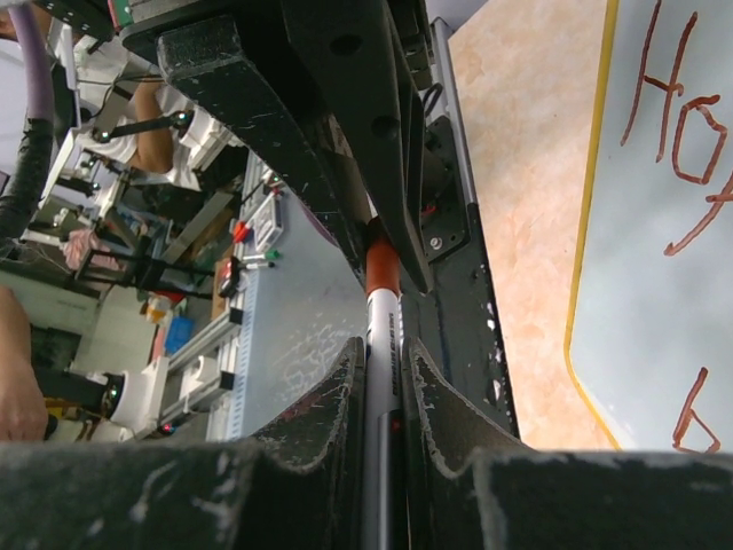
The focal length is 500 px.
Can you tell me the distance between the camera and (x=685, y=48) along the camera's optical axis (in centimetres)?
16.1

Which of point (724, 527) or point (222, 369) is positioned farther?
point (222, 369)

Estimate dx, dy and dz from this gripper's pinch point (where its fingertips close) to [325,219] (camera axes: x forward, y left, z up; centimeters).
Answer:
(2.0, 2.0, 4.0)

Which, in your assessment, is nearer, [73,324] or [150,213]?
[150,213]

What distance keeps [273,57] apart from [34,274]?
19.181 ft

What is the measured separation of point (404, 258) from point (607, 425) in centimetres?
21.5

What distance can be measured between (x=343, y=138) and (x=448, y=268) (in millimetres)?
371

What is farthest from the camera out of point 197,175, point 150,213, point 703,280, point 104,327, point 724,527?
point 104,327

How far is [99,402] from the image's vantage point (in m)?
0.975

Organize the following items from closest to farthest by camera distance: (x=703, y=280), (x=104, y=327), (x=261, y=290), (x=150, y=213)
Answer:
(x=703, y=280)
(x=261, y=290)
(x=150, y=213)
(x=104, y=327)

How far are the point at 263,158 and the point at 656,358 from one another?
0.665 ft

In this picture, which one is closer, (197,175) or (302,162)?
(302,162)

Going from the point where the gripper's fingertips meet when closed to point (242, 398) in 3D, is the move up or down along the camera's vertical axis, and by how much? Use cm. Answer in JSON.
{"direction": "down", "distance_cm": 16.9}

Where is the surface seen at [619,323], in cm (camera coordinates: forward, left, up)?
(25.6, -13.6, -2.6)

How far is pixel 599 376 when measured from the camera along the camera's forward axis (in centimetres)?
29.7

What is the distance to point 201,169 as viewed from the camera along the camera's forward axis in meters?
1.498

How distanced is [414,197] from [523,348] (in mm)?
262

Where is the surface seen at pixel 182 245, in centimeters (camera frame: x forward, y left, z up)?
(353.9, 127.2, 20.3)

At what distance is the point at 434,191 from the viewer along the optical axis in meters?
0.561

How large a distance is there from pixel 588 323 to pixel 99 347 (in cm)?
518.5

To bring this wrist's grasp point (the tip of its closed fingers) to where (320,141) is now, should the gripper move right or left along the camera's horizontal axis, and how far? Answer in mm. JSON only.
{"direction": "left", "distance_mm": 20}

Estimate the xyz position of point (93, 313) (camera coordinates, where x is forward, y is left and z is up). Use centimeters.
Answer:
(518.1, 275.4, -38.9)

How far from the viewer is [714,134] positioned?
6.22 inches

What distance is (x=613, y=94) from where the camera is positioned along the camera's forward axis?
20.6cm

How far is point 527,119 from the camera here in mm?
504

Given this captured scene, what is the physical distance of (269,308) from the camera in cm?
81.4

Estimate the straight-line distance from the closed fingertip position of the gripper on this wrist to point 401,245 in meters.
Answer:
0.044
